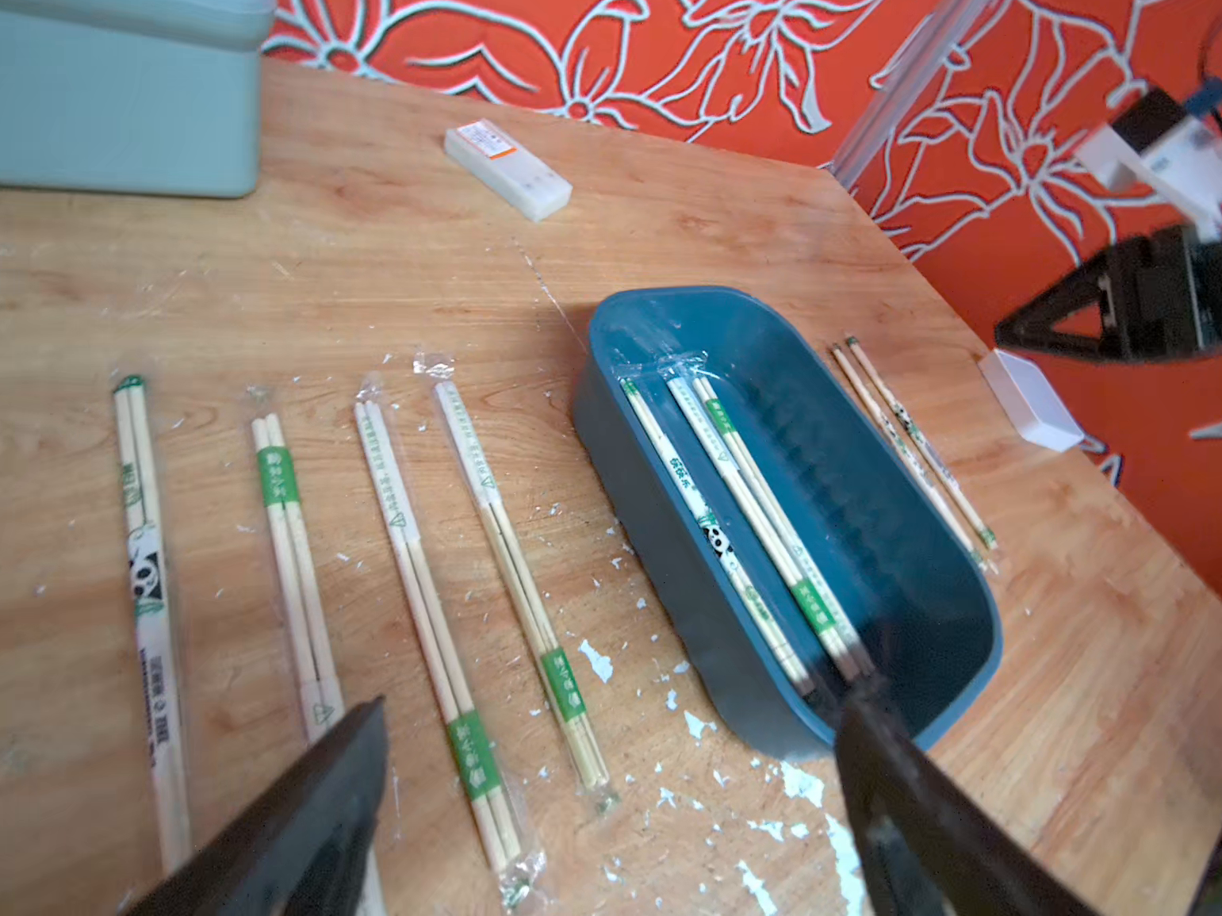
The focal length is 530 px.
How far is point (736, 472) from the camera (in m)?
0.338
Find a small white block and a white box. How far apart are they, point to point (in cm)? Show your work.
Small white block: pixel (511, 170), depth ≈ 42.1 cm
White box: pixel (1045, 425), depth ≈ 53.1 cm
Difference across the image ≈ 54.6 cm
Depth difference = 53.1 - 42.1 = 11.0 cm
Distance = sqrt(difference across the image^2 + depth difference^2) = sqrt(54.6^2 + 11.0^2) = 55.7 cm
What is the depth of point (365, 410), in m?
0.268
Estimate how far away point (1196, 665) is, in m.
0.432
